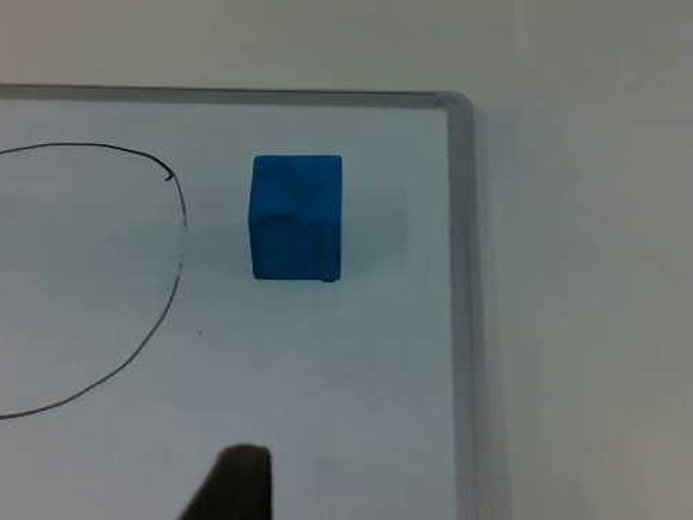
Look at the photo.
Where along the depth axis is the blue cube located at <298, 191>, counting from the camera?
About 459 millimeters

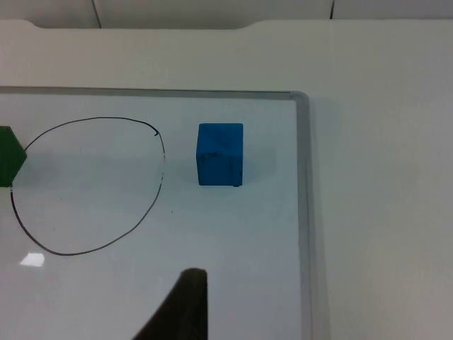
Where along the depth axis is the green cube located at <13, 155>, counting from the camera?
About 500 millimeters

